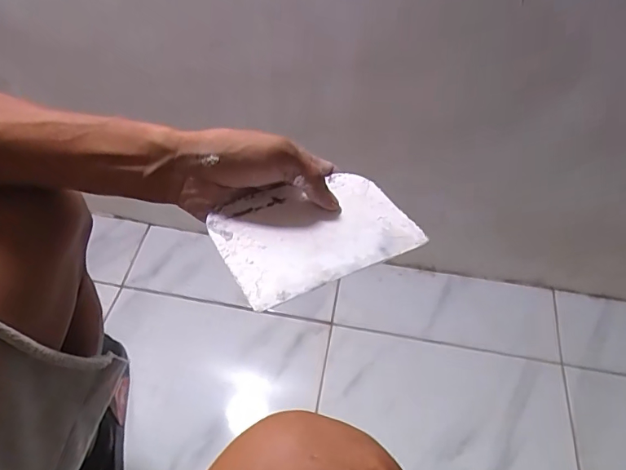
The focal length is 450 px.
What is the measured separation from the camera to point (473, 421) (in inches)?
28.18

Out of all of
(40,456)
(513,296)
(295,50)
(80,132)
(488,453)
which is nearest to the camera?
(80,132)

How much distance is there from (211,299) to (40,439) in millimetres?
461

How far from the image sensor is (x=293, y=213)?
34.0cm

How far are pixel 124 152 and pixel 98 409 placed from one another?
0.259 metres

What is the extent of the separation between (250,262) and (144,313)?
57.9 cm

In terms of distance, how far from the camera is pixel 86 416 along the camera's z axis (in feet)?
1.353

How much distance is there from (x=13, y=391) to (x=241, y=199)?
0.724 ft

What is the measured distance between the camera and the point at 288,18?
0.495 m

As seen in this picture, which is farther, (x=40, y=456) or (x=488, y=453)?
(x=488, y=453)

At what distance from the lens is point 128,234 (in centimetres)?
87.3

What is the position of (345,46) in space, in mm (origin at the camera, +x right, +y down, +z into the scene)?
(36, -210, 507)

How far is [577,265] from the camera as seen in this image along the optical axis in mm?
808

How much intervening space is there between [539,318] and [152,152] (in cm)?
74.3

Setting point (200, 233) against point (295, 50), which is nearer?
point (295, 50)

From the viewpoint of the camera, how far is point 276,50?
578 mm

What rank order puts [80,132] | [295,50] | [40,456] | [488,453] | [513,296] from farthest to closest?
[513,296] → [488,453] → [295,50] → [40,456] → [80,132]

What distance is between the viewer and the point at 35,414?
356 millimetres

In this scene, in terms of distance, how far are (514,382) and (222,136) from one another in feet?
2.195

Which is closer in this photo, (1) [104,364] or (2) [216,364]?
(1) [104,364]

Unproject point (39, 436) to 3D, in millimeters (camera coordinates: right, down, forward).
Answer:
(-219, 161, 364)

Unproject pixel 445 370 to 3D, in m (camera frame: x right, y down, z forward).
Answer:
(0.223, 0.228, 0.765)

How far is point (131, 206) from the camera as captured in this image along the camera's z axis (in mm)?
850
